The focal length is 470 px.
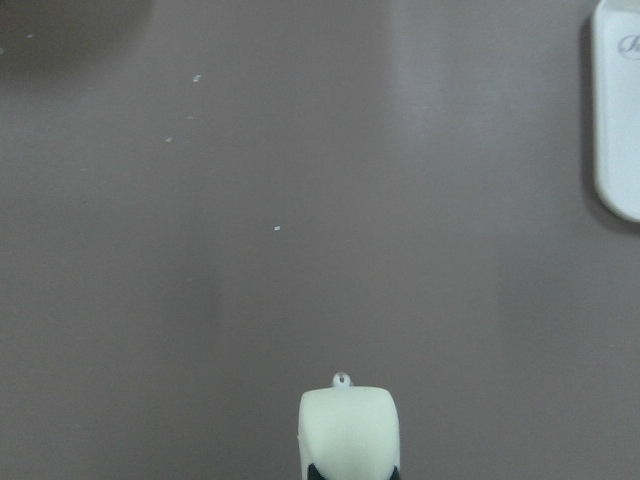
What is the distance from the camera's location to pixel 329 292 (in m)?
0.339

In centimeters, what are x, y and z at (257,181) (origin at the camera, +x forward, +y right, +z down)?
(35.9, -4.9, -4.7)

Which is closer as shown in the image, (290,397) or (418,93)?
(290,397)

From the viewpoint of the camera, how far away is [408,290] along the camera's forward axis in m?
0.342

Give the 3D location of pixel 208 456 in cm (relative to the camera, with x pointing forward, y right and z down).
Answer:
(30.5, -7.3, 14.0)

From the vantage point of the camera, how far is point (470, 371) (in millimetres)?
329

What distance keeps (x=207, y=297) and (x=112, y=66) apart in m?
0.209

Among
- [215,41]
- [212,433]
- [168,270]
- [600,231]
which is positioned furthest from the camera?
[215,41]

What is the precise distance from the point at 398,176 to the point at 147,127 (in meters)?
0.201

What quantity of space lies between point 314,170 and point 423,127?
0.098 m

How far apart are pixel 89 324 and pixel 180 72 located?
0.210 metres

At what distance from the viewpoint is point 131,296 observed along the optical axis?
33.0cm

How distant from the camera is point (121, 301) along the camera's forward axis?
1.077ft

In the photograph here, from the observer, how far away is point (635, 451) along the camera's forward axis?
320 millimetres

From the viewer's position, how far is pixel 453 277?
1.137 ft

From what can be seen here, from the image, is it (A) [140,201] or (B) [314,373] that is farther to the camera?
(A) [140,201]

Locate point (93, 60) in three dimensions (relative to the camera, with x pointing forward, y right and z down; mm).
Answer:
(380, -186, -149)

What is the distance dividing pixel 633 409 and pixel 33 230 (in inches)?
17.71

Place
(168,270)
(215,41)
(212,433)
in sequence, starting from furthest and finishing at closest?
(215,41)
(168,270)
(212,433)

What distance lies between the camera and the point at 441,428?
1.041 feet

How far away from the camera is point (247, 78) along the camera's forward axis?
38.3cm

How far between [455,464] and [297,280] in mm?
164

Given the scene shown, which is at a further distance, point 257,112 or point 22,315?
point 257,112
